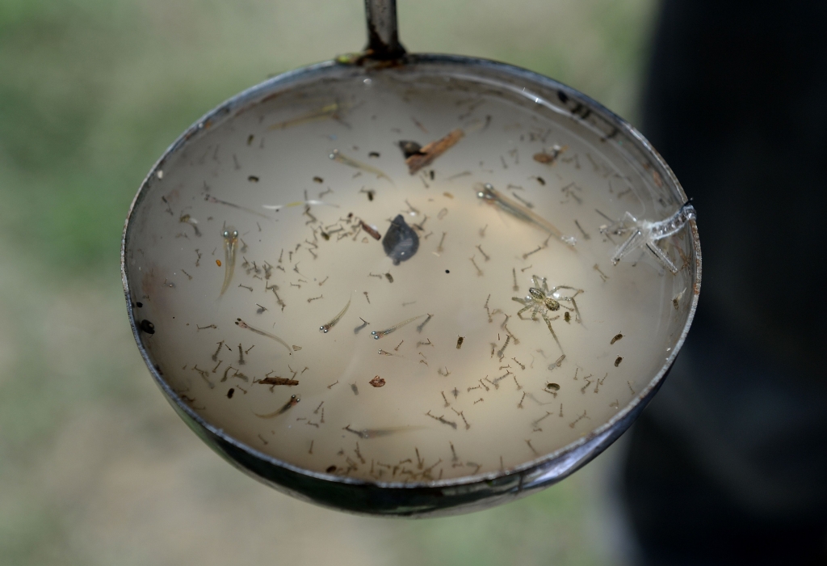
From the camera's point of view, is the wood splinter at pixel (428, 150) more than 13 centimetres away?
(1) No
(2) Yes
-> 2
When you look at this photo, can you tell me which of the two, the spot at (379, 364) or the metal rim of bowl, is positioned farther away from the camera that took it?
(1) the spot at (379, 364)
(2) the metal rim of bowl
-> 1
How far does the camera sit from the spot at (606, 189)?
(1) 14.9 centimetres
(2) 26.7 centimetres
(3) 8.3 centimetres
-> 2
From this vantage point, how far off is the spot at (589, 158)?
(1) 27.1 centimetres
(2) 55.3 centimetres
(3) 13.3 centimetres
-> 1
camera to the spot at (415, 215) distance pls
(1) 27.1 centimetres
(2) 12.9 centimetres
(3) 6.1 centimetres
(4) 2.9 centimetres
-> 1
